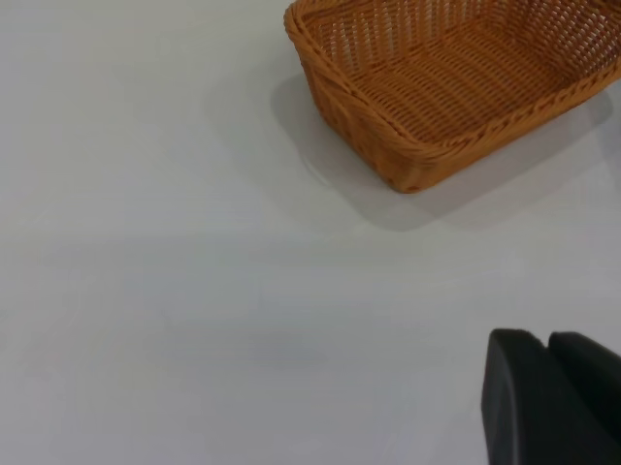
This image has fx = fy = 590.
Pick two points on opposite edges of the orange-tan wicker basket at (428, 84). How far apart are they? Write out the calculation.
Actual size ≈ 22.4 cm
Opposite edges: (313, 96), (591, 96)
Size in pixels = 591 - 313 = 278 px
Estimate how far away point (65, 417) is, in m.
0.391
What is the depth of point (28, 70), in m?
0.565
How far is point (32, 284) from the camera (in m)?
0.442
